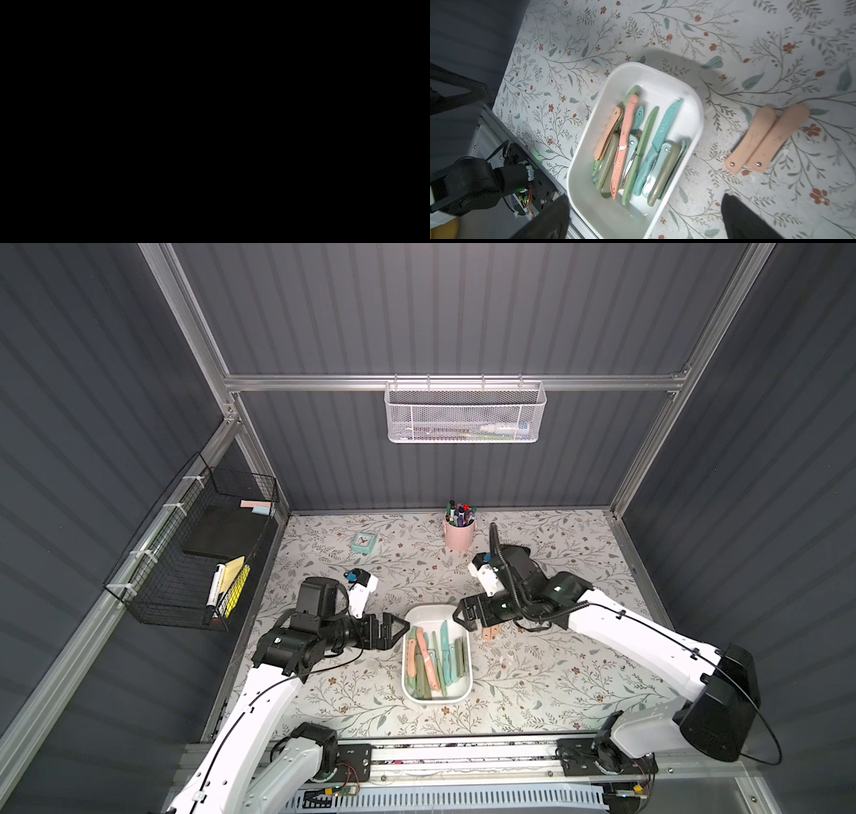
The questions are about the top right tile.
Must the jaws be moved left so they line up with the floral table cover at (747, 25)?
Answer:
No.
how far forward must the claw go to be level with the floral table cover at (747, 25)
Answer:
0.212m.
